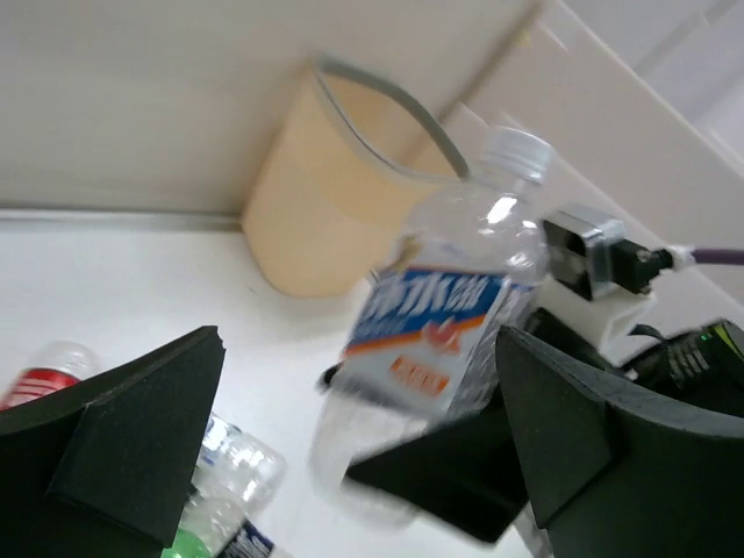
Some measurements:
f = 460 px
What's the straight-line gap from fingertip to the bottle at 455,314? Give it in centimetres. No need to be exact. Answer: 6
